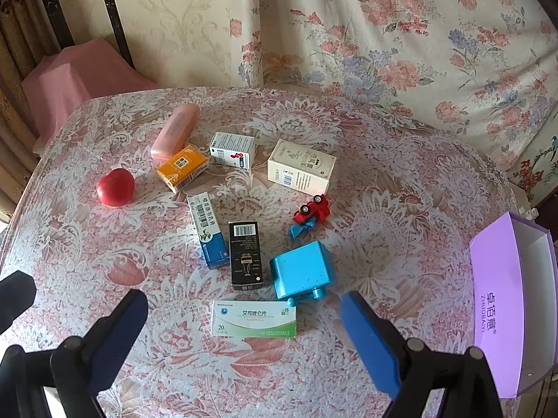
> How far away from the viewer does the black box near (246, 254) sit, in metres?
0.305 metres.
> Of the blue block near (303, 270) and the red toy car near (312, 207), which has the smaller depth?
The blue block.
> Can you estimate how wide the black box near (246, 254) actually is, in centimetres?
3.8 centimetres.
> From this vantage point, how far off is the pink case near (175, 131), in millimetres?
416 millimetres.
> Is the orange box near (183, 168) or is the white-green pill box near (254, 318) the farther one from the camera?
The orange box.
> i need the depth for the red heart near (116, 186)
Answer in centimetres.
35.8 centimetres.
